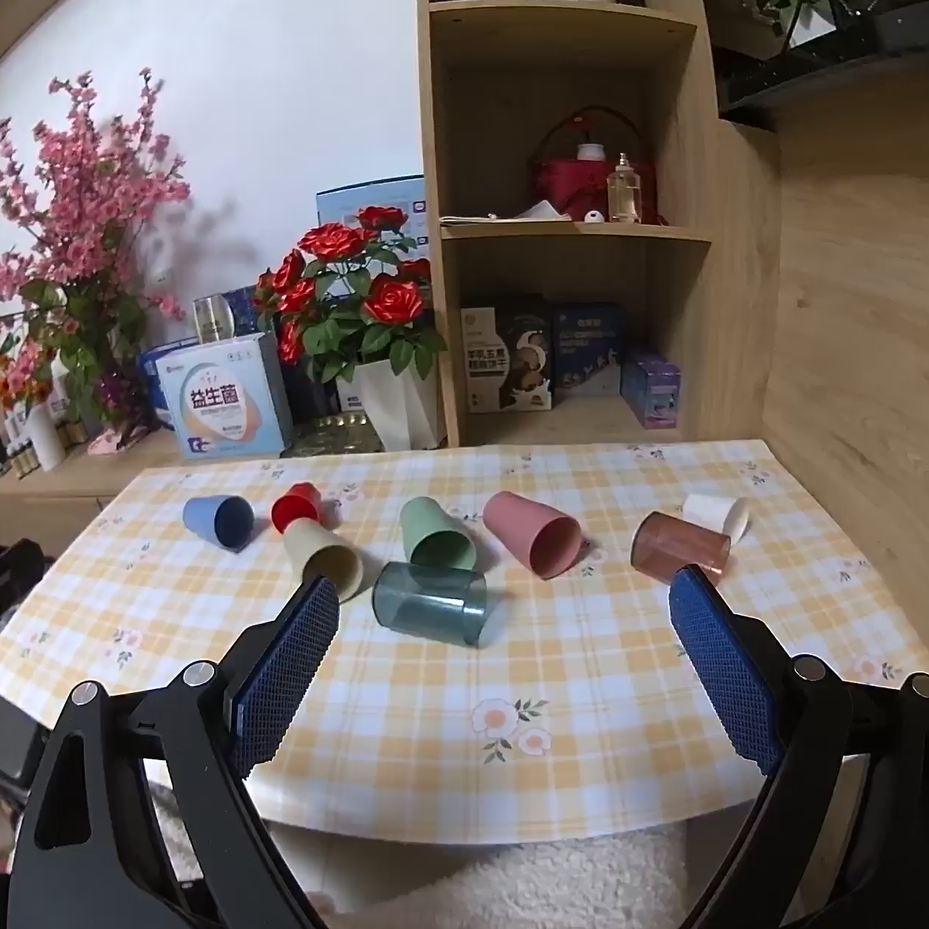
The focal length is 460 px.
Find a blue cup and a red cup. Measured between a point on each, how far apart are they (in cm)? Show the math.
Blue cup: pixel (221, 519), depth: about 50.3 cm
Red cup: pixel (509, 522), depth: about 48.3 cm
Gap in the image plane: about 36.6 cm
Depth gap = 50.3 - 48.3 = 2.0 cm
Total distance = sqrt(gap in the image plane^2 + depth gap^2) = sqrt(36.6^2 + 2.0^2) = 36.7 cm
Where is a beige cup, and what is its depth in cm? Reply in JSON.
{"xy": [312, 549], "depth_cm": 42.6}
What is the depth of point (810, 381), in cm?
56.0
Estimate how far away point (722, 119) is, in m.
0.488
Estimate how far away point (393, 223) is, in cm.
62.6
